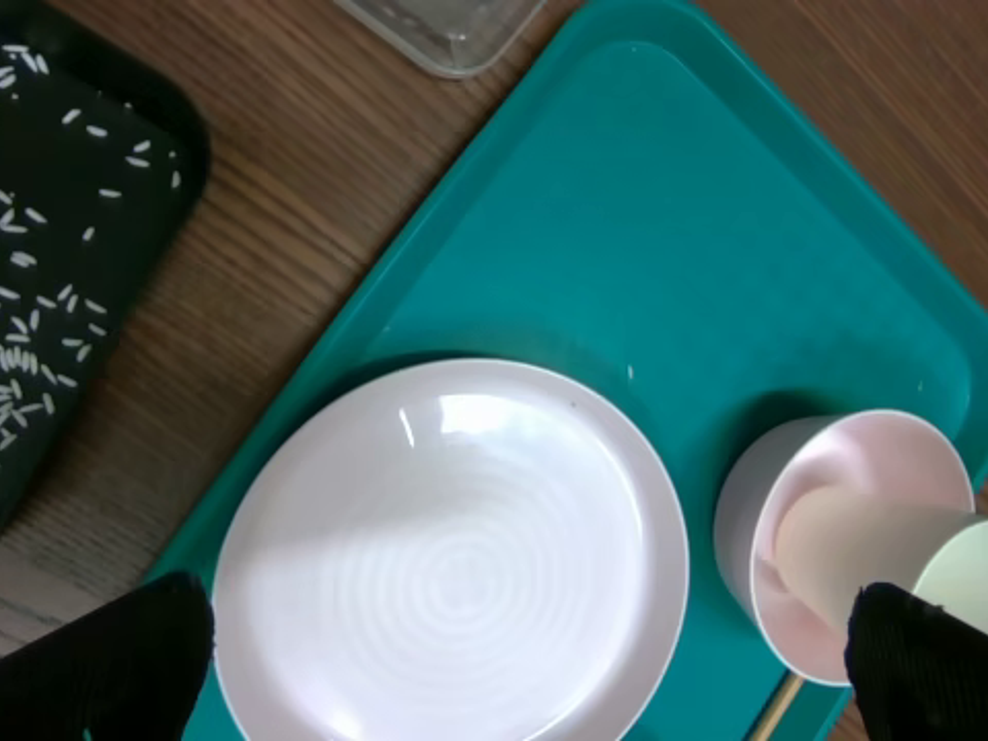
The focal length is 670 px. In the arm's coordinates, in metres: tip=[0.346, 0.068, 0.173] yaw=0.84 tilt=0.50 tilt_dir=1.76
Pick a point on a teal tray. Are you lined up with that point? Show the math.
Teal tray: at (651, 248)
Where the gripper would land: (393, 433)
Error right in the picture ≈ 0.112 m
Error up in the picture ≈ 0.076 m
Picture right, in the arm's axes = (cos(yaw), sin(yaw)) = (cos(0.84), sin(0.84)) = (0.667, 0.745)
Picture up, in the arm's axes = (-sin(yaw), cos(yaw)) = (-0.745, 0.667)
Move = error right × picture right + error up × picture up = 0.112 × (0.667, 0.745) + 0.076 × (-0.745, 0.667) = (0.018, 0.134) m
Goal = tip + move = (0.346, 0.068) + (0.018, 0.134) = (0.364, 0.202) m
Distance to move = √(0.018² + 0.134²) = 0.135 m
Lined up (within 0.02 m)? 0.135 ≥ 0.02, so no
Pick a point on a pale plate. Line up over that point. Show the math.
Pale plate: at (451, 577)
Where the gripper would land: (393, 433)
Error right in the picture ≈ 0.024 m
Error up in the picture ≈ -0.060 m
Picture right, in the arm's axes = (cos(yaw), sin(yaw)) = (cos(0.84), sin(0.84)) = (0.667, 0.745)
Picture up, in the arm's axes = (-sin(yaw), cos(yaw)) = (-0.745, 0.667)
Move = error right × picture right + error up × picture up = 0.024 × (0.667, 0.745) + (-0.060) × (-0.745, 0.667) = (0.061, -0.022) m
Goal = tip + move = (0.346, 0.068) + (0.061, -0.022) = (0.407, 0.046) m
Distance to move = √(0.061² + (-0.022)²) = 0.065 m
Lined up already (within 0.02 m)? 0.065 ≥ 0.02, so no
